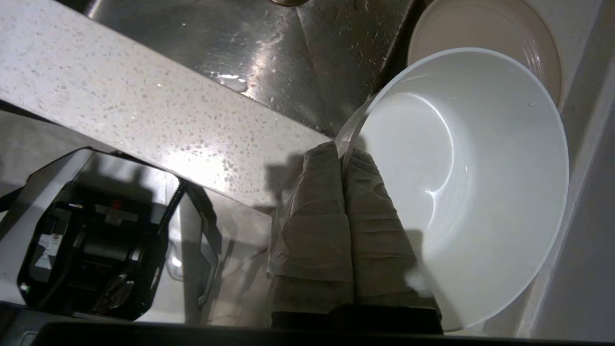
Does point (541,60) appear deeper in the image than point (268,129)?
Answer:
Yes.
